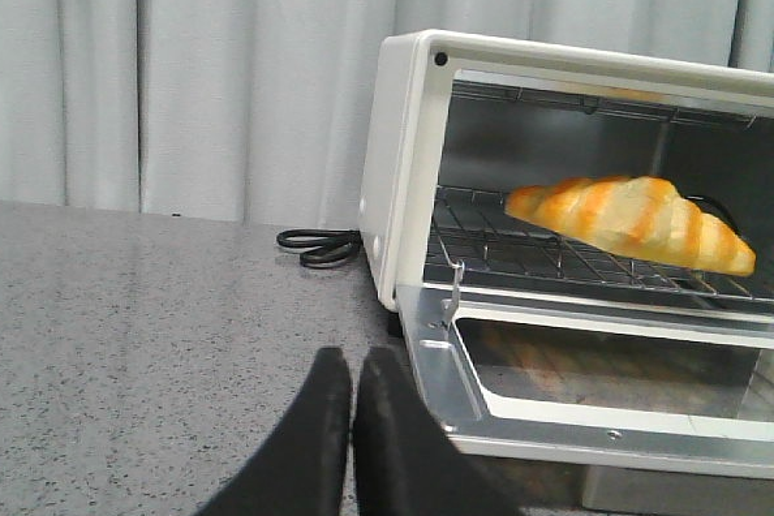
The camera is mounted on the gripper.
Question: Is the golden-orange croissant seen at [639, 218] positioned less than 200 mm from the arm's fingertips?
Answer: Nope.

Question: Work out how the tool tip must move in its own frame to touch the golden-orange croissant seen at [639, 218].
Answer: Right: 181 mm; down: 75 mm; forward: 279 mm.

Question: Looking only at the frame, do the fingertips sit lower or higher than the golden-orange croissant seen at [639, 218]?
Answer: Lower.

